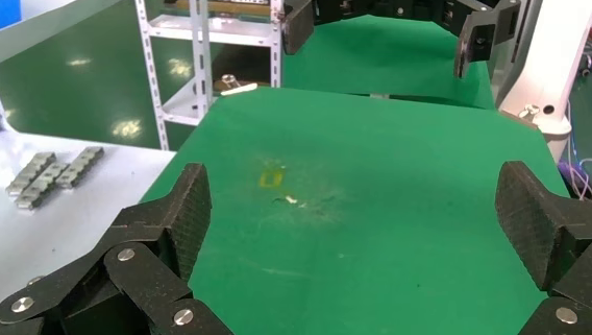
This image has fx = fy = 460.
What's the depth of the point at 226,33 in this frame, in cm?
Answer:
~123.8 cm.
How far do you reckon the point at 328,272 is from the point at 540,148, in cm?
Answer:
~42.1 cm.
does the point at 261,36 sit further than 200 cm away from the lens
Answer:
No.
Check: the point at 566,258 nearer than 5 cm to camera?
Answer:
No.
